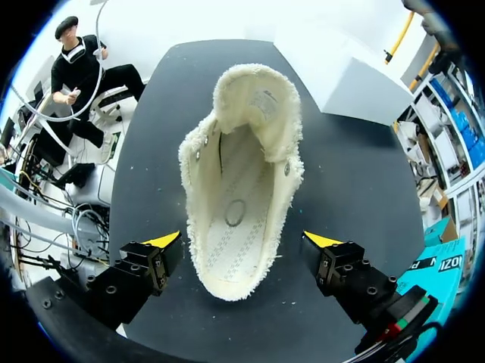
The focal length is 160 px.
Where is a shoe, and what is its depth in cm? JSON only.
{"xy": [239, 188], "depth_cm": 19.2}
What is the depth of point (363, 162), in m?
0.239
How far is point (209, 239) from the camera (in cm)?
16.3
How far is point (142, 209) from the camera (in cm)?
17.9
